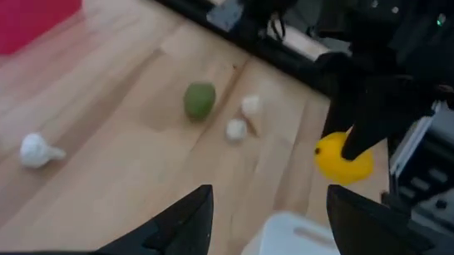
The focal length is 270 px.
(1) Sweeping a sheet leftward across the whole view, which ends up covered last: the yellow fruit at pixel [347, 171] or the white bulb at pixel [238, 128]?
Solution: The white bulb.
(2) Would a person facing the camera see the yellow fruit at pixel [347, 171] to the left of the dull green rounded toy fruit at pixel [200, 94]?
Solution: Yes.
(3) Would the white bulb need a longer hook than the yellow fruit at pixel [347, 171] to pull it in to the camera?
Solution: Yes.
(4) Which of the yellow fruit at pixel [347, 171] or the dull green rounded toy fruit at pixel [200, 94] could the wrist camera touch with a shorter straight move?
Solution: The yellow fruit.
